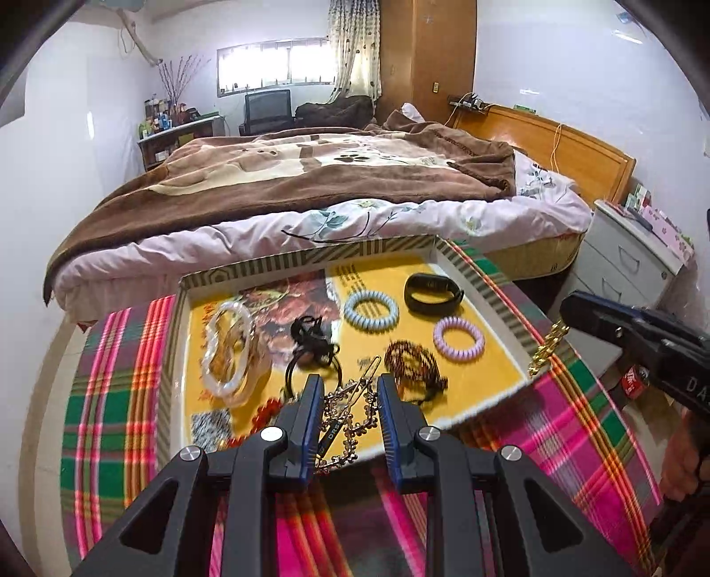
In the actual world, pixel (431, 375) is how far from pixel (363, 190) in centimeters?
About 59.6 cm
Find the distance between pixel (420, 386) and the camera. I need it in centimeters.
About 21.8 cm
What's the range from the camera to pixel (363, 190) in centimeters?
About 67.7 cm
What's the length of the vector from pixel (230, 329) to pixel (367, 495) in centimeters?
About 18.3 cm
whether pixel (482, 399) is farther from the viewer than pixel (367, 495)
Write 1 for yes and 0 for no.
1
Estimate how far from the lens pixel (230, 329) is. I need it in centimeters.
About 23.6 cm
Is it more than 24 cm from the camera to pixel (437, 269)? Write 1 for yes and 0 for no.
1
